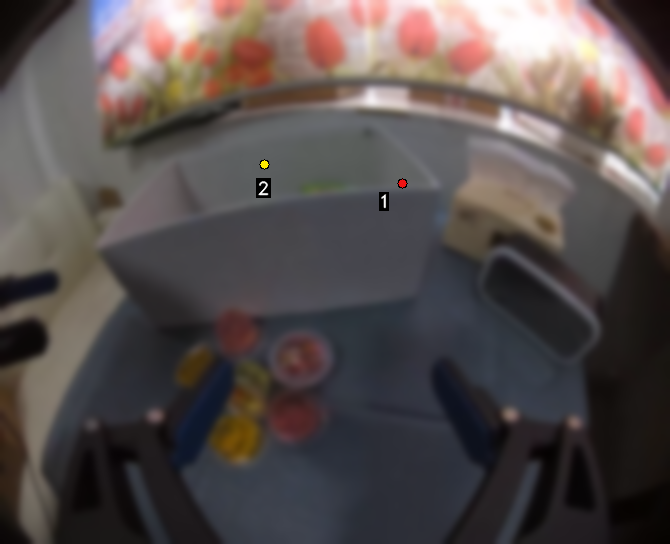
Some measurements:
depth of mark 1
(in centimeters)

22.6 cm

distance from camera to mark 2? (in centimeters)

31.6 cm

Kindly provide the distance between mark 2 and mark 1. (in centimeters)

19.6 cm

